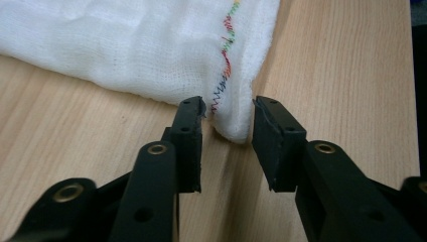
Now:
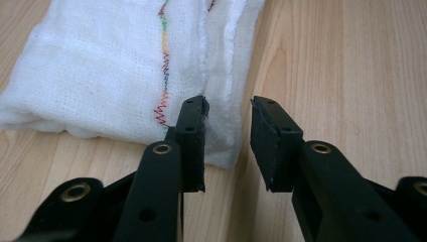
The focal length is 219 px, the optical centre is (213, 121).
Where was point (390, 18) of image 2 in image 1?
out of view
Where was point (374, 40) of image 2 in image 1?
[310, 10]
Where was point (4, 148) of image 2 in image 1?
out of view
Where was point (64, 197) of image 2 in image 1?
on the gripper
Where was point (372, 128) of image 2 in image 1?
[289, 90]
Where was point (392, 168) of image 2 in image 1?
hidden
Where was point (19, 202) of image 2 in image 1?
out of view
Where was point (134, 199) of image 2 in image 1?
on the gripper
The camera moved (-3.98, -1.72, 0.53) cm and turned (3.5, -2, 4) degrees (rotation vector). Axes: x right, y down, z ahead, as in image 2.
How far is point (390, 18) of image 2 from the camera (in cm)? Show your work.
Match in image 1: out of view, so can't triangulate
Depth ≈ 14.8 cm
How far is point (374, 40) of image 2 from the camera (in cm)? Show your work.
Match in image 1: (310, 10)
Lens distortion: small
Corrected for the turn = (310, 10) rotated by (-3.5, 2, -4) degrees = (309, 18)
Shift in x = 309 - 374 = -65 px
Pixels from centre = 309 - 213 = 96 px
Depth = (focal length × move right - pixels from centre × move ahead) / shift = (219 × (-3.98) - 96 × 0.53) / (-65) = (-871.62 - 50.88) / (-65) = -922.5 / (-65) = 14.2 cm
